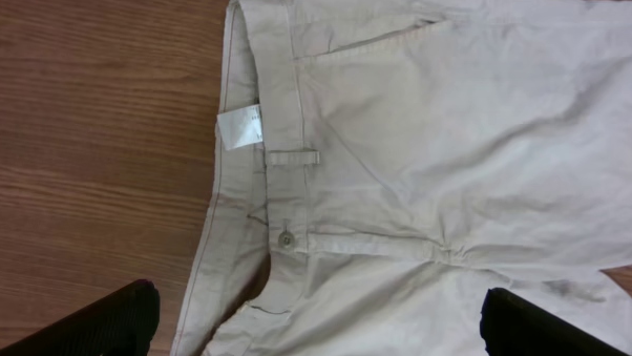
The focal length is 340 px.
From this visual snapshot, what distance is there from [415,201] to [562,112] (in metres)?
0.187

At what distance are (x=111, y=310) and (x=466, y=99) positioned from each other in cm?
36.6

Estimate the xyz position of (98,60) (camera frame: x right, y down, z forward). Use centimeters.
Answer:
(-21.4, -11.6, 33.7)

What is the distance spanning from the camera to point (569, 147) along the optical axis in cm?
36.8

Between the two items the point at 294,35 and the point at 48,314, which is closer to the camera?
the point at 294,35

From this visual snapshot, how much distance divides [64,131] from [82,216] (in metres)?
0.088

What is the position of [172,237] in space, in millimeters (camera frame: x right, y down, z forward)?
(-152, 63, 363)

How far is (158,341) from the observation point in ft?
1.236

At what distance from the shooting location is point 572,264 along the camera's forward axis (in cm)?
38.6

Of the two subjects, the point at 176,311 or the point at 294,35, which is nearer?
the point at 294,35

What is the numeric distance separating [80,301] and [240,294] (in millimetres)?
171

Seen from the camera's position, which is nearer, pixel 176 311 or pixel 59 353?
pixel 59 353

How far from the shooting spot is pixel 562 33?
0.352 meters

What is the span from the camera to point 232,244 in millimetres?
367

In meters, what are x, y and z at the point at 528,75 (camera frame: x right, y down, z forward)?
(0.227, -0.110, 0.356)

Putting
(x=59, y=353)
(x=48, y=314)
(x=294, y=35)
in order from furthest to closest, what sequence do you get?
(x=48, y=314), (x=294, y=35), (x=59, y=353)

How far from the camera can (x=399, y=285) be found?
38.0 cm

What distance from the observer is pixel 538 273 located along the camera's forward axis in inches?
15.18

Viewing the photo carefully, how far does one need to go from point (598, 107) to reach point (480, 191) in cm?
15.9

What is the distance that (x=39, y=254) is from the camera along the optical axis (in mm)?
359

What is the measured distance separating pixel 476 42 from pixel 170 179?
0.347 meters

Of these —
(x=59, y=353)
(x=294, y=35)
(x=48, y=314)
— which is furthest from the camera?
(x=48, y=314)

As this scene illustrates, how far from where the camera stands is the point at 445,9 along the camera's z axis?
1.131ft
